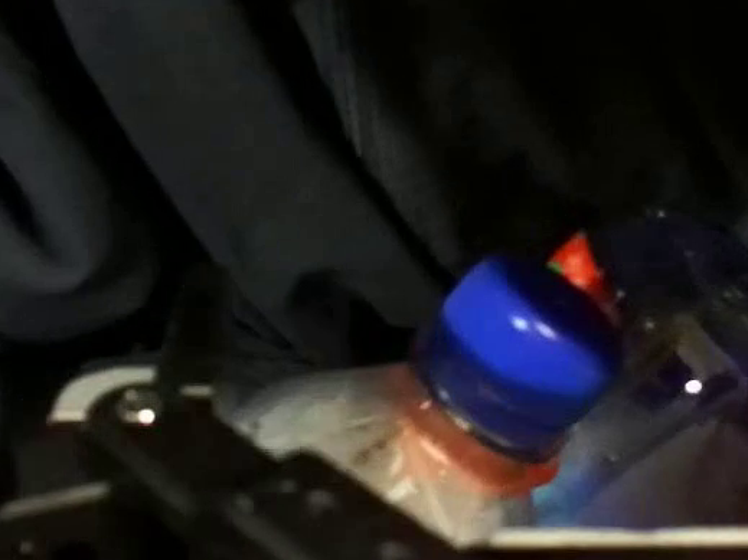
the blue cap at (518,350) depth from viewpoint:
17.7 centimetres
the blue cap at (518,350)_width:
3.0 centimetres
